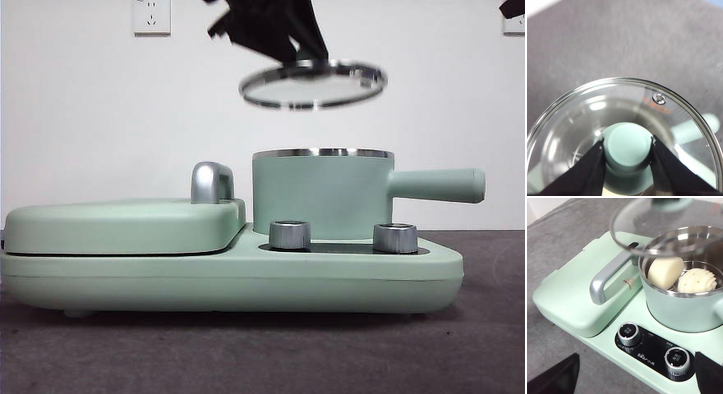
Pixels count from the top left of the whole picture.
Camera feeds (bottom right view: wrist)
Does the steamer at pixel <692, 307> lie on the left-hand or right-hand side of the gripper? right
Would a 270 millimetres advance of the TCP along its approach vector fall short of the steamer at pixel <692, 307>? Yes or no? no
